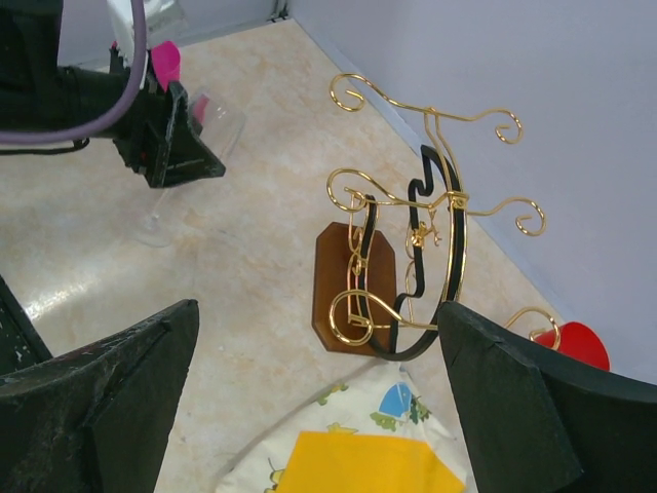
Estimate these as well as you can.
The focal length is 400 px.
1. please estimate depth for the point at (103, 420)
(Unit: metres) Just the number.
0.085
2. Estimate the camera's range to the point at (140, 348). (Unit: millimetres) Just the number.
102
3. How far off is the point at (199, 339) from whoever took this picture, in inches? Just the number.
21.3
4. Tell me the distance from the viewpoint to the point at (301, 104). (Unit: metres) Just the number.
0.785
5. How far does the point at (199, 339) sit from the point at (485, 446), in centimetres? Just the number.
48.7
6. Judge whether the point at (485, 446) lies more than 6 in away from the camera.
no
